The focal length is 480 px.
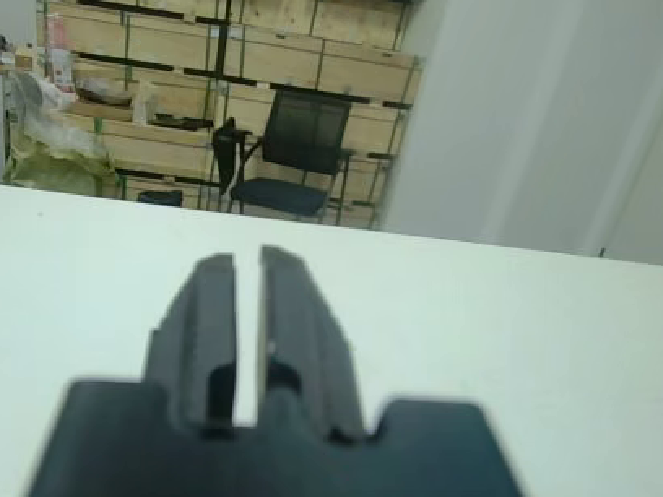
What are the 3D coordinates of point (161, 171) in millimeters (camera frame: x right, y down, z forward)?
(-930, -432, 2585)

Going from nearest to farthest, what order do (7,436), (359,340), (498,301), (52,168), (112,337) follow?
1. (7,436)
2. (112,337)
3. (359,340)
4. (498,301)
5. (52,168)

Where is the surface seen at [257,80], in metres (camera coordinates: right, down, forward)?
(-0.416, -0.929, 2.744)

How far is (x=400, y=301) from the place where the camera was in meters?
0.524

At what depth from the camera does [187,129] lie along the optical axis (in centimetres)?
260.4

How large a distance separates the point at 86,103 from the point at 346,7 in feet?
5.077

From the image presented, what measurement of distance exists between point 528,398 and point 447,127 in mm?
2517

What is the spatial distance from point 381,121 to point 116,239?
8.212ft

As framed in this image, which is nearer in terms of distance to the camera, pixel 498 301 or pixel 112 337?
pixel 112 337

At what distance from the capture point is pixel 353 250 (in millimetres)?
665

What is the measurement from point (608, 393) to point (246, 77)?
2.641 m

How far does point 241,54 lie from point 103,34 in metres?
0.773

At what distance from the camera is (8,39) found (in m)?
3.097

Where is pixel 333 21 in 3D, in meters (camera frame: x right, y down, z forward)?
(-0.003, -1.268, 2.903)

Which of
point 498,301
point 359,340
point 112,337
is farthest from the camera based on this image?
point 498,301

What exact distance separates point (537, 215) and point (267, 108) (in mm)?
1580

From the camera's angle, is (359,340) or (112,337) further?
(359,340)

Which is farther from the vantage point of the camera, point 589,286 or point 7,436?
point 589,286

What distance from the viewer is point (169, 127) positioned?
2.583 m

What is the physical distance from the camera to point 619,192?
9.496ft

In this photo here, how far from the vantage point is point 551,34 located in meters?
2.676

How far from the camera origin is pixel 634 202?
2767 mm

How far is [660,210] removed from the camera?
260.9 cm
